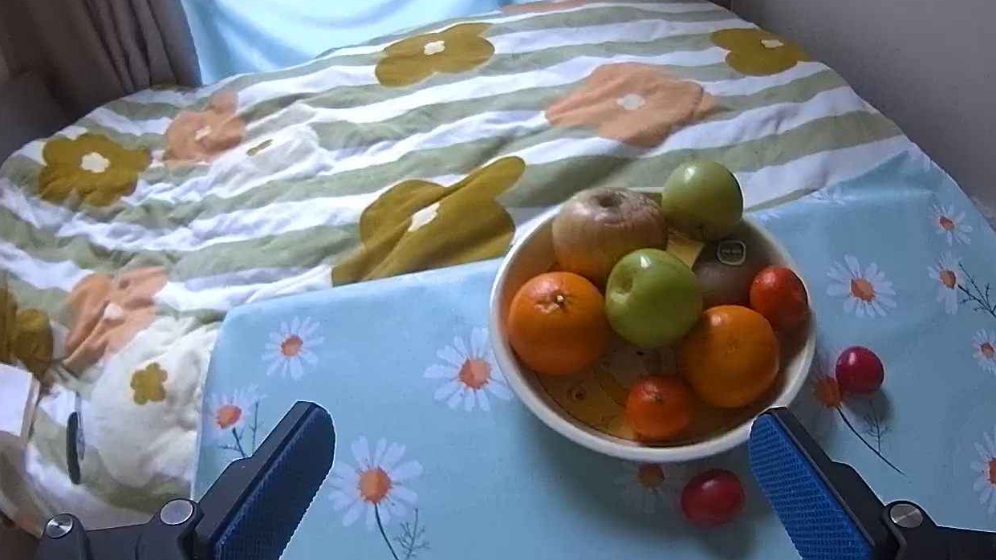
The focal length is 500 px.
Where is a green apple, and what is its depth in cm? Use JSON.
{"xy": [652, 288], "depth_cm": 24.9}
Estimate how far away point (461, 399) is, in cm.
29.8
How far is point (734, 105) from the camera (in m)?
0.79
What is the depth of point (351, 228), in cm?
69.2
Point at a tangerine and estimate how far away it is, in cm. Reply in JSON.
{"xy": [728, 357], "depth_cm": 24.4}
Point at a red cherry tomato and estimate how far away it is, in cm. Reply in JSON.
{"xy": [714, 495], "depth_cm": 22.0}
